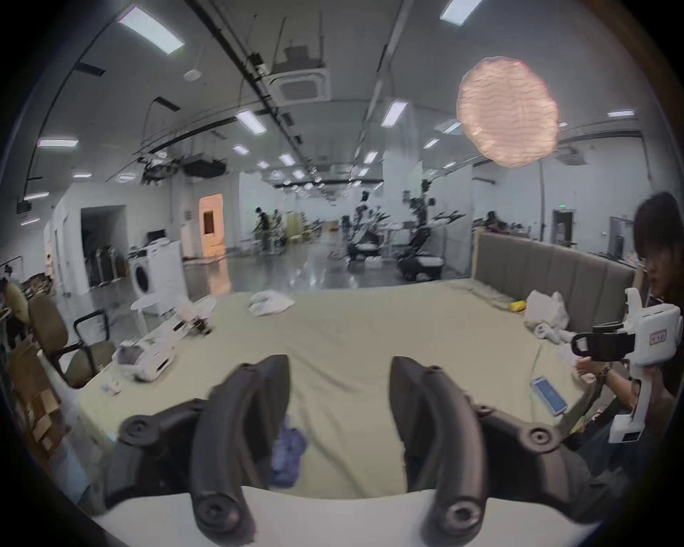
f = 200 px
For this photo, is the surface at x=338, y=448 or the surface at x=468, y=390 closer to the camera?
the surface at x=338, y=448
Report the point-to-point distance between the surface at x=194, y=387 and the surface at x=224, y=356. I need it in centimetres. Round it. Spell it out.
twenty centimetres
Estimate the distance that separates the surface at x=486, y=355 and the surface at x=185, y=358. I need it in centimetres. Round it. Spell it out.
one hundred seventeen centimetres
Distance of the surface at x=486, y=355 from the lens? I need it in centimetres. Round it. Spell it out.
fifty-nine centimetres
Could you estimate how far the surface at x=224, y=356 is from the camera? I need it in centimetres. Round it. Spell it out.
sixty-six centimetres
Taking depth into account, what's the distance between the surface at x=468, y=390 and the surface at x=221, y=356? I need it in centimetres. Round it. Spell it out.
eighty-seven centimetres
